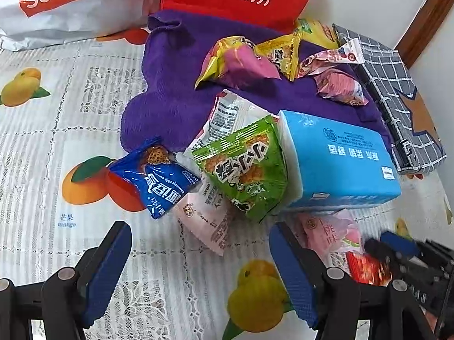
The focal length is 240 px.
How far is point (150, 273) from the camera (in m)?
0.170
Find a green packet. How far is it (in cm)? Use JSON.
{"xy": [244, 169], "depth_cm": 17.9}
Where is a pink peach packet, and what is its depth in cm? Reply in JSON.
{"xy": [331, 232], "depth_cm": 19.2}
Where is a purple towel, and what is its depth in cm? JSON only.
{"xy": [166, 86], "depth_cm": 22.2}
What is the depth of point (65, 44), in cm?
28.0
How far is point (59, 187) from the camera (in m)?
0.186
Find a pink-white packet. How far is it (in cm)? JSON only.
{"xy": [209, 216], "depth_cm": 18.4}
